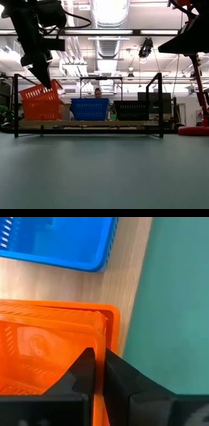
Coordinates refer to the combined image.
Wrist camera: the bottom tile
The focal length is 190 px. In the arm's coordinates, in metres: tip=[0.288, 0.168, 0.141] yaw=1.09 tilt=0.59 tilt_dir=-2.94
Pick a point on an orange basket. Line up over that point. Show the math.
Orange basket: at (8, 347)
Spot straight below the gripper: (129, 348)
Offset right in the image: about -0.098 m
Offset up in the image: about 0.003 m
Image right, in the arm's axes = (cos(yaw), sin(yaw)) = (cos(1.09), sin(1.09)) = (0.462, 0.887)
Image up, in the arm's axes = (-sin(yaw), cos(yaw)) = (-0.887, 0.462)
Move = offset right * image right + offset up * image up = -0.098 * (0.462, 0.887) + 0.003 * (-0.887, 0.462) = (-0.048, -0.086) m
New position = tip + move = (0.288, 0.168) + (-0.048, -0.086) = (0.240, 0.082) m
Length of the move = sqrt((-0.048)^2 + (-0.086)^2) = 0.098 m
Already lined up (within 0.02 m)? 0.098 >= 0.02, so no
